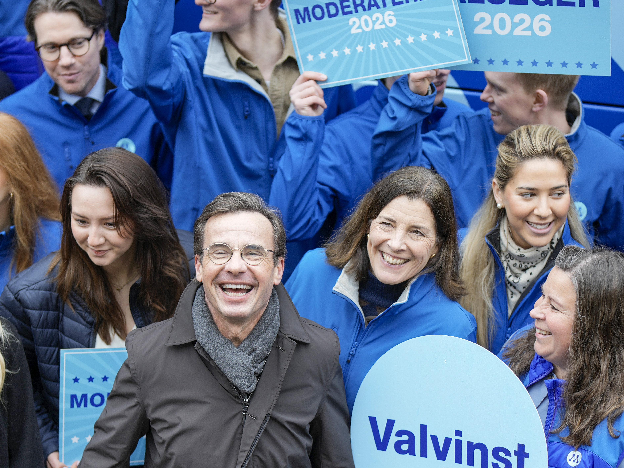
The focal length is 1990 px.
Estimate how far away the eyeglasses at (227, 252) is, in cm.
388.0
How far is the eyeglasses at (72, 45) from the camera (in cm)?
458.5
